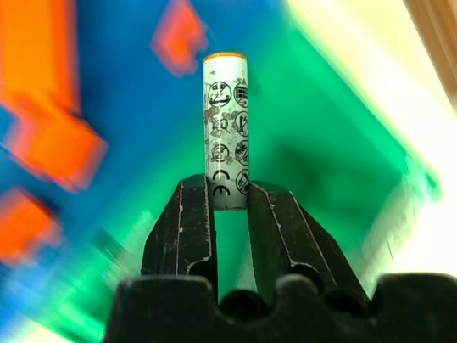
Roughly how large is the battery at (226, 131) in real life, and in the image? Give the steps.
Actual size ≈ 4.9 cm
Edges: (224, 52), (228, 209)
Size in pixels = √((228 − 224)² + (209 − 52)²) = 157 px
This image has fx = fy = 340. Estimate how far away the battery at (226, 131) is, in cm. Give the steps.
Distance from the camera = focal length × actual size / size in pixels = 340 × 4.9 / 157 = 10.6 cm
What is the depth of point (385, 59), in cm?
23.7
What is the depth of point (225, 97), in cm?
10.4
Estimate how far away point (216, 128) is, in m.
0.10
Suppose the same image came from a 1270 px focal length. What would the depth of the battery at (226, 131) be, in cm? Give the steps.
Distance from the camera = focal length × actual size / size in pixels = 1270 × 4.9 / 157 = 39.6 cm
